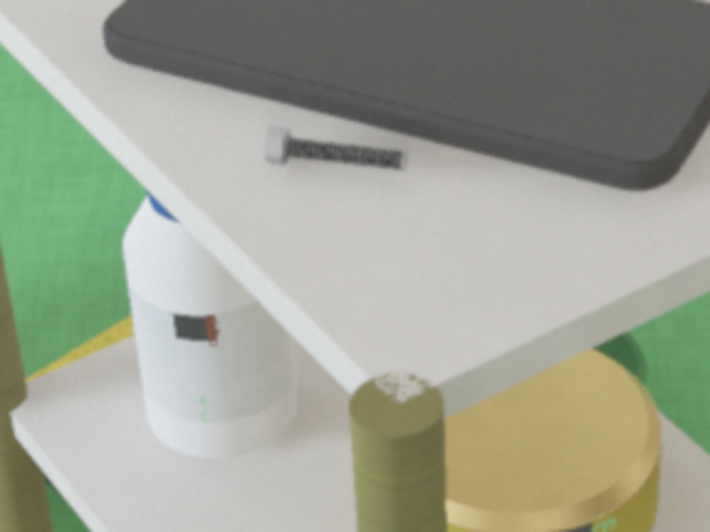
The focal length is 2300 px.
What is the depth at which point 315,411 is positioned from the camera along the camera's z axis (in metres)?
0.72

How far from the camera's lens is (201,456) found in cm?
70.9

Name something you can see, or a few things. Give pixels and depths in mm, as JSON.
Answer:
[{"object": "phone", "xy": [439, 43], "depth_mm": 553}, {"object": "can", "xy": [552, 481], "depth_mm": 644}]

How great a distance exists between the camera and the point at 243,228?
1.683 ft

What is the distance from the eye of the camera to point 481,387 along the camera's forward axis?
478 mm

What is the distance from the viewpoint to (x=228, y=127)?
544 mm
